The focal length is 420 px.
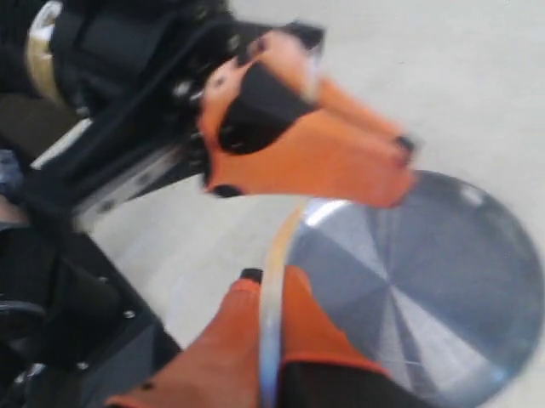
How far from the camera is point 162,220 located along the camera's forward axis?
58.5 cm

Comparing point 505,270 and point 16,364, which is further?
point 16,364

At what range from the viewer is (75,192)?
0.466 feet

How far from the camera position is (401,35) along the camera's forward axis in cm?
61.5

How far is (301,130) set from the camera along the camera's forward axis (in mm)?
140

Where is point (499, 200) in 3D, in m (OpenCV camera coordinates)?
(0.226, 0.014, 0.419)

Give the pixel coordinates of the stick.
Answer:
[271, 314]

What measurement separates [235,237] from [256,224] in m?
0.03

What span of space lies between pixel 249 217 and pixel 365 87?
0.24m

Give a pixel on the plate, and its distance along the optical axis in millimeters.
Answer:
[442,289], 390 millimeters

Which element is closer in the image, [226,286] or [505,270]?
[505,270]

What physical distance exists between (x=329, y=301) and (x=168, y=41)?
1.087 ft

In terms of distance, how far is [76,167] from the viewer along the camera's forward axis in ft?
0.46

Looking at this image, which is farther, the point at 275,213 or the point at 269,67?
the point at 275,213

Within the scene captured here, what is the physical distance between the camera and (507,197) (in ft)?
1.37

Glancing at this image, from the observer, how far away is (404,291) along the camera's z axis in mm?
402

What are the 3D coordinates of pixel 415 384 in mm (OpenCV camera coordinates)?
(121, 167, 354)

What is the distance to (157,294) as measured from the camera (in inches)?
20.22

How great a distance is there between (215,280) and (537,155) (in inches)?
14.60
